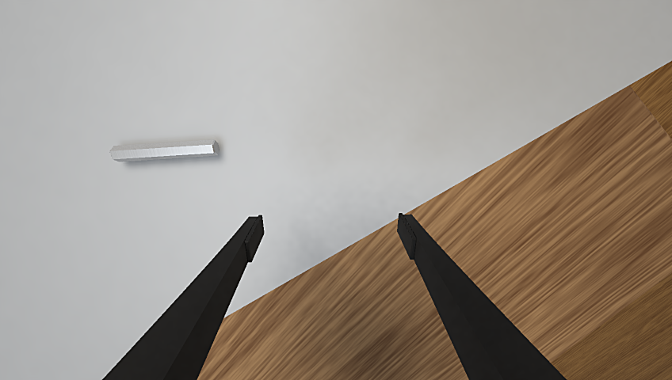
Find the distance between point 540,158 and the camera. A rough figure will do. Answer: roughly 14 centimeters
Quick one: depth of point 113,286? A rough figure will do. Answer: roughly 15 centimeters
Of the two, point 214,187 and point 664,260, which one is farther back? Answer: point 664,260
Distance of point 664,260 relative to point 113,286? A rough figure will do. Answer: roughly 32 centimeters
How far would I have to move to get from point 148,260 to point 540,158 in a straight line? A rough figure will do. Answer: roughly 21 centimeters
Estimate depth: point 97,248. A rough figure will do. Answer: roughly 14 centimeters
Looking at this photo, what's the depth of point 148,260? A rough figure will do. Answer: roughly 15 centimeters
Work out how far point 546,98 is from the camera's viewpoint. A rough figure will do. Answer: roughly 13 centimeters
